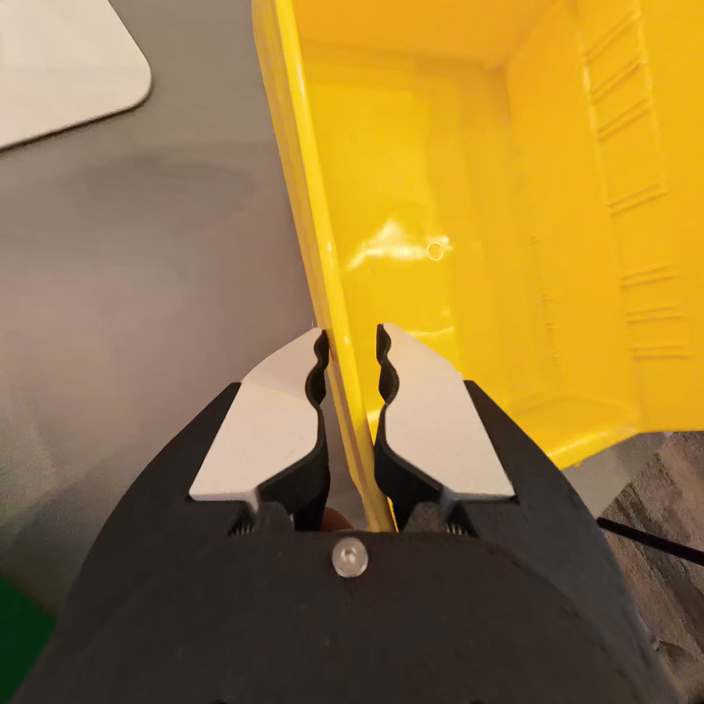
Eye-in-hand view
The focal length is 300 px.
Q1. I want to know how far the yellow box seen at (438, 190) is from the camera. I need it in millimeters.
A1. 200

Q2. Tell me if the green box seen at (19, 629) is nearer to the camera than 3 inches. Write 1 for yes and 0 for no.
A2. 0

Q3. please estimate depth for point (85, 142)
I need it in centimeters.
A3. 19.5

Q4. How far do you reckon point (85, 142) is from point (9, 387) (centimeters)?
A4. 16.1

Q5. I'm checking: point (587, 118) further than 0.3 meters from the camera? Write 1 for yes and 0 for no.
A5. 0

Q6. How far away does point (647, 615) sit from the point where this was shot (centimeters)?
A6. 106.4

